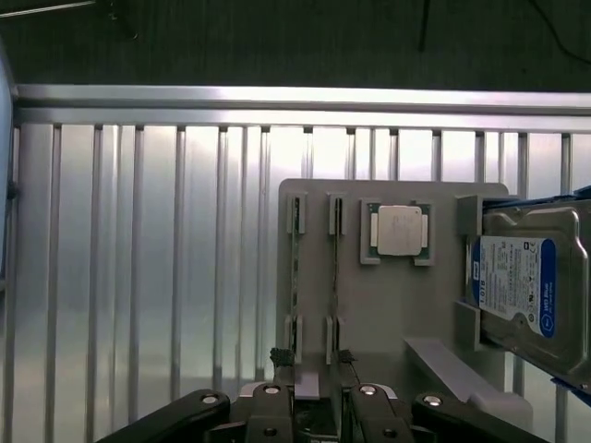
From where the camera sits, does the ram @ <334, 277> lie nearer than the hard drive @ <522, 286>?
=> No.
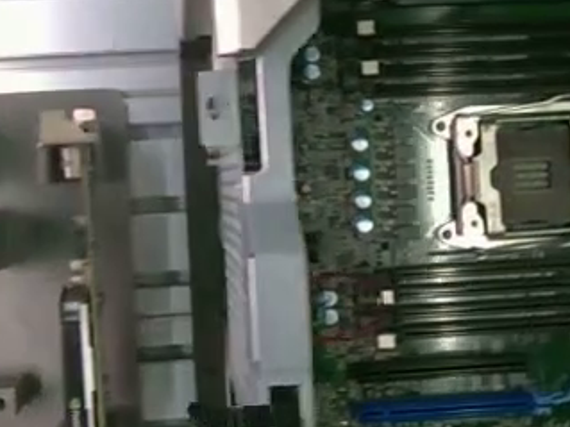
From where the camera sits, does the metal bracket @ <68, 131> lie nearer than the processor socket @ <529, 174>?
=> Yes.
